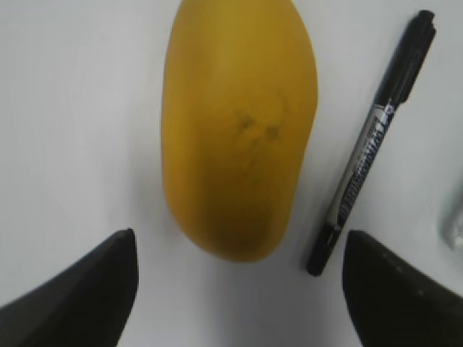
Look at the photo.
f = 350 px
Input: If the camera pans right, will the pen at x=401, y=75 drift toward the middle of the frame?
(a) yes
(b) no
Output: (a) yes
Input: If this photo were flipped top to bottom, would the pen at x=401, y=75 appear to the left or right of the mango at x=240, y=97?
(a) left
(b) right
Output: (b) right
